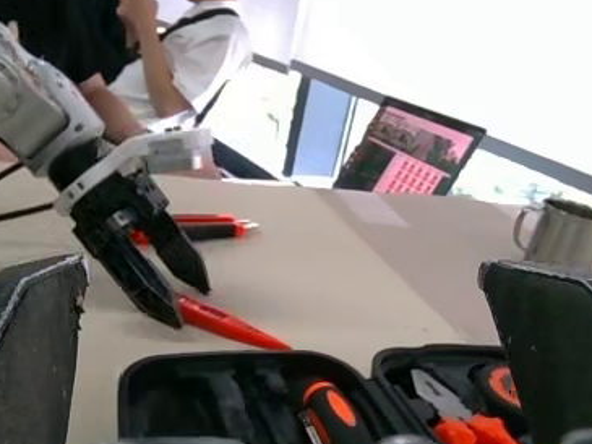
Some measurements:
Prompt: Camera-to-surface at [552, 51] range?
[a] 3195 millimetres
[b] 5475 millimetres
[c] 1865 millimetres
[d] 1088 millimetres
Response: d

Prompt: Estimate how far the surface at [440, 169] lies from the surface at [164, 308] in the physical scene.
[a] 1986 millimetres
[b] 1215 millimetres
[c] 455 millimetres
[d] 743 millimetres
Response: d

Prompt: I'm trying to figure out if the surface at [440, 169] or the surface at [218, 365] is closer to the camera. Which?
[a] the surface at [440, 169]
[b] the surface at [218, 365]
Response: b

